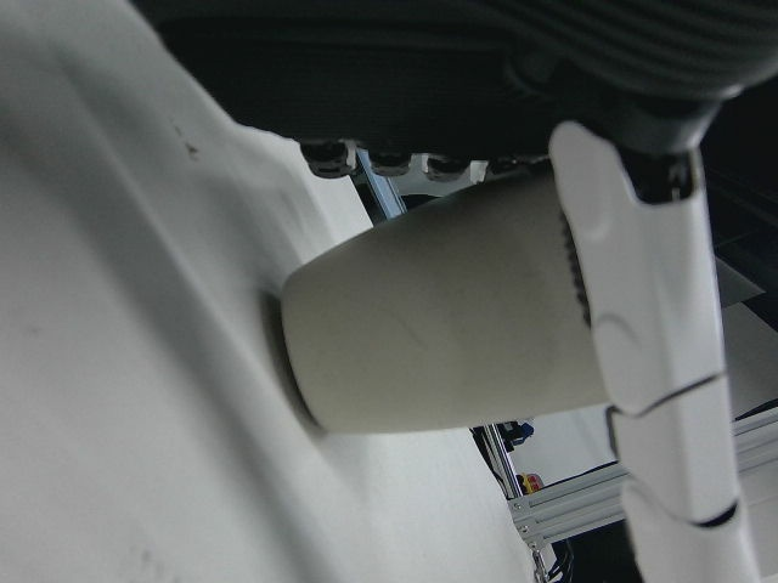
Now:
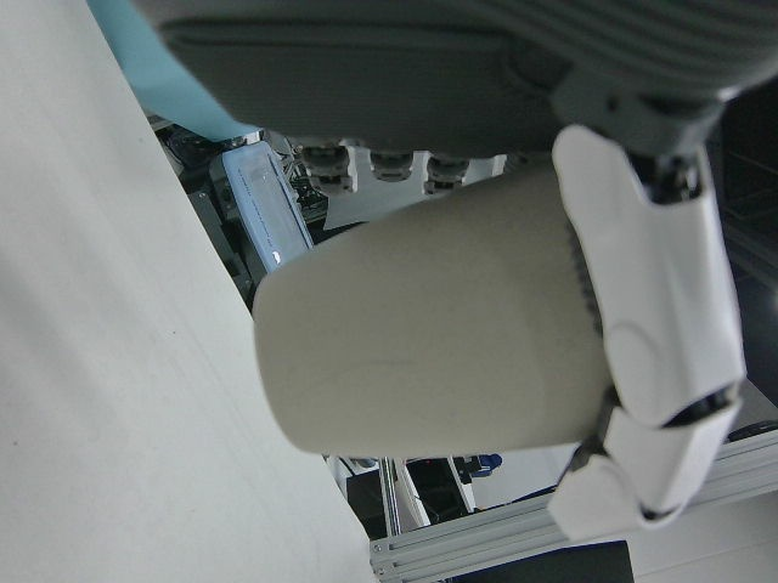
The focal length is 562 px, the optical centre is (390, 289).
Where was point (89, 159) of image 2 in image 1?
hidden
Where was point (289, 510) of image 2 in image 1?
[469, 469]
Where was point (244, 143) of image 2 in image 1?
hidden
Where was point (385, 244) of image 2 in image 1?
moved
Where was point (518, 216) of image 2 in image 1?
moved
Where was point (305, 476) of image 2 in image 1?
[464, 437]
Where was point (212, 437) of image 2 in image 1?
hidden
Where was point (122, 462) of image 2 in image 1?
hidden
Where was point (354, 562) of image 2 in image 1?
[506, 520]
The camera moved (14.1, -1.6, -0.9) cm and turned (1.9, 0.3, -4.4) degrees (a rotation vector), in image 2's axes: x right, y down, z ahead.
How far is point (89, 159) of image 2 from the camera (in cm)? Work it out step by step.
In image 1: hidden, so can't triangulate
Depth: about 36.0 cm
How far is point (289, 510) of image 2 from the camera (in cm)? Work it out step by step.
In image 1: (469, 469)
Lens distortion: small
Without the rotation = (469, 469) rotated by (-1.9, -0.3, 4.4) degrees = (452, 495)
Shift in x = 452 - 289 = 163 px
Pixels from centre = 452 - 390 = 62 px
Depth = (focal length * move right - pixels from centre * move ahead) / shift = (562 * 14.1 - 62 * (-0.9)) / 163 = (7924.2 - (-55.8)) / 163 = 7980 / 163 = 49.0 cm
